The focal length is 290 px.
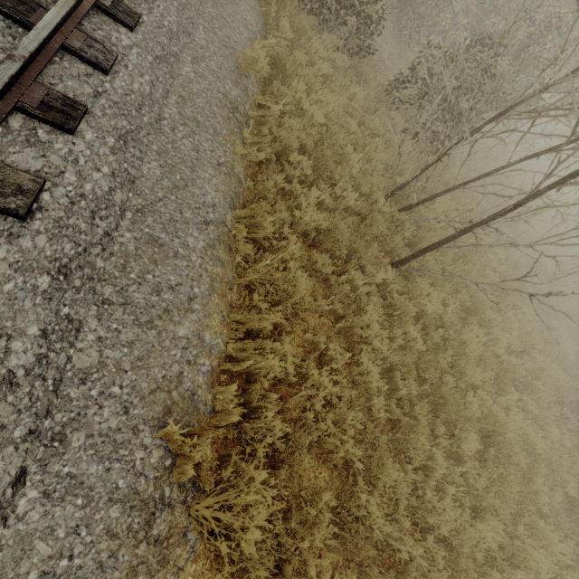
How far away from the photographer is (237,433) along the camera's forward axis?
3109 millimetres

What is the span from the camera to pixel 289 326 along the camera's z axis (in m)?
3.83

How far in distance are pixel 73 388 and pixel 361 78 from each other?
1063cm

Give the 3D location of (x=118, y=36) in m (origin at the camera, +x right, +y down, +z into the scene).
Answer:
(-1.99, -2.95, 3.38)

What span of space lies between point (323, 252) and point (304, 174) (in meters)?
1.72

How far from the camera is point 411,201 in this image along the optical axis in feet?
25.4

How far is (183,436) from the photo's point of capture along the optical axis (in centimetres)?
240

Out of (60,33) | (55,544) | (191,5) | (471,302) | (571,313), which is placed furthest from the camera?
(571,313)

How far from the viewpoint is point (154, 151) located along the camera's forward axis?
3.25m

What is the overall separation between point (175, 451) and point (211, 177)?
2.99 meters

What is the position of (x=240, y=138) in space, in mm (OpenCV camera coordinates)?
(-748, -2284, 4391)

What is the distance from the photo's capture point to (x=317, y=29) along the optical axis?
845 cm

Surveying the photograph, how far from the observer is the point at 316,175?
226 inches

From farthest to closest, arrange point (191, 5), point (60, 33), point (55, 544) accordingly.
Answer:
1. point (191, 5)
2. point (60, 33)
3. point (55, 544)

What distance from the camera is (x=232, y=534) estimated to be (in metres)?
2.29

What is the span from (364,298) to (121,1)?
519 centimetres

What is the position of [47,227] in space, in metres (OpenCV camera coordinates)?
(-1.86, -0.48, 2.22)

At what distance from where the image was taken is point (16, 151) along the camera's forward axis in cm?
230

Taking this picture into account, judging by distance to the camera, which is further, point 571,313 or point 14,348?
point 571,313

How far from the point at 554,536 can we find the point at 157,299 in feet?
24.2

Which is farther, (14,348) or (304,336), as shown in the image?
(304,336)

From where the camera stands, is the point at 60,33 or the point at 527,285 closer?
the point at 60,33

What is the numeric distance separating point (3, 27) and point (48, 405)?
3.36m
